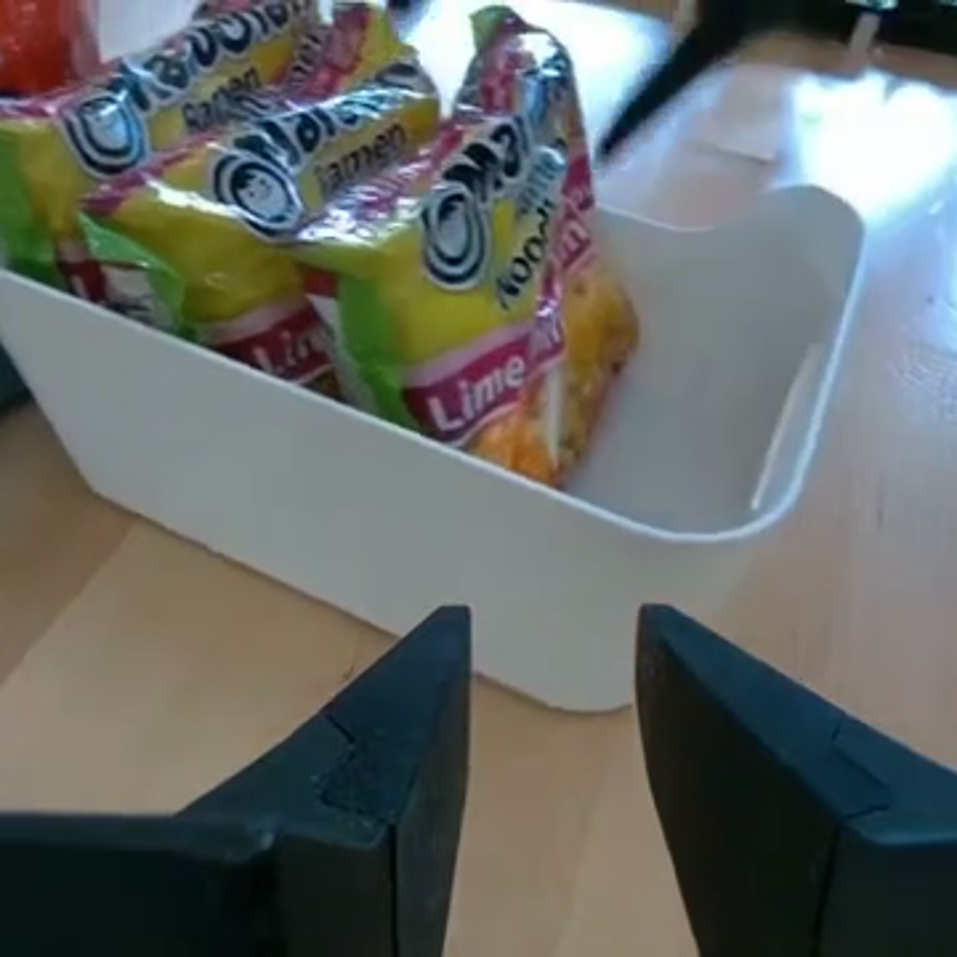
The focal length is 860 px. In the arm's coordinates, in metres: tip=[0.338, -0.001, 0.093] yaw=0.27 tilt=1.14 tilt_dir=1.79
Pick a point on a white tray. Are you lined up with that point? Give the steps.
White tray: at (410, 506)
Where the gripper would land if it went straight down: (466, 913)
Error right in the image ~ -0.018 m
Error up in the image ~ 0.057 m
Image right, in the arm's axes = (cos(yaw), sin(yaw)) = (cos(0.27), sin(0.27)) = (0.964, 0.267)
Image up, in the arm's axes = (-sin(yaw), cos(yaw)) = (-0.267, 0.964)
Move = error right * image right + error up * image up = -0.018 * (0.964, 0.267) + 0.057 * (-0.267, 0.964) = (-0.033, 0.050) m
Goal = tip + move = (0.338, -0.001) + (-0.033, 0.050) = (0.305, 0.049) m
Distance to move = sqrt((-0.033)**2 + 0.050**2) = 0.060 m
Lined up (within 0.02 m)? 0.060 >= 0.02, so no
